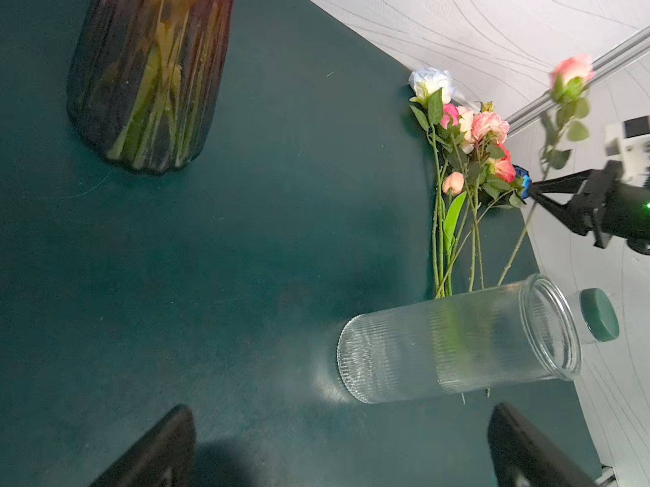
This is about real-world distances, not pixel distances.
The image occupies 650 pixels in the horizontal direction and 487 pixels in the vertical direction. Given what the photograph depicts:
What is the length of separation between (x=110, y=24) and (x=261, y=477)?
321mm

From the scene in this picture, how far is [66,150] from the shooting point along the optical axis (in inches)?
10.67

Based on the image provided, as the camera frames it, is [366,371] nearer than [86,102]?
No

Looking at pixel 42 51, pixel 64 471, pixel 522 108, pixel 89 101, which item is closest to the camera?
pixel 64 471

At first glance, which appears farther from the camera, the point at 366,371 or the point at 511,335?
the point at 366,371

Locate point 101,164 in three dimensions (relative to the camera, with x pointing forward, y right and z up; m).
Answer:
(0.281, -0.182, 0.061)

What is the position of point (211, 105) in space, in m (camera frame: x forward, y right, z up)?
(0.277, -0.092, 0.106)

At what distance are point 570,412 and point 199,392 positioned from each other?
652mm

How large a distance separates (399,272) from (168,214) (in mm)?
283

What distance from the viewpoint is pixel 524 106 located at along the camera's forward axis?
781 mm

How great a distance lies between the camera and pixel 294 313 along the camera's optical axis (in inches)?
13.25

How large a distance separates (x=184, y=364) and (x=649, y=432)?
78.6 centimetres

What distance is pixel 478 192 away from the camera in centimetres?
62.5

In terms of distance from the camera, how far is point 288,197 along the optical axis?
14.88 inches

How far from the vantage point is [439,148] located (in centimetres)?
61.6

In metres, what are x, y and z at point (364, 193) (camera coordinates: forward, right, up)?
(0.454, 0.056, 0.065)

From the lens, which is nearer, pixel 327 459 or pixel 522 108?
pixel 327 459

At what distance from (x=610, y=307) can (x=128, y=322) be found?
0.708 metres

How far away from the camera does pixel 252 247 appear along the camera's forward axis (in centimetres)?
33.3

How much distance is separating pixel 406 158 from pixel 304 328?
1.088 feet

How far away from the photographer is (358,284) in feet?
1.302

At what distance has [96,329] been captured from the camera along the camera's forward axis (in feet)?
0.807

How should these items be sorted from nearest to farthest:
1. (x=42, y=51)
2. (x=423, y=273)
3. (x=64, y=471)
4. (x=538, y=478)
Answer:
1. (x=538, y=478)
2. (x=64, y=471)
3. (x=42, y=51)
4. (x=423, y=273)
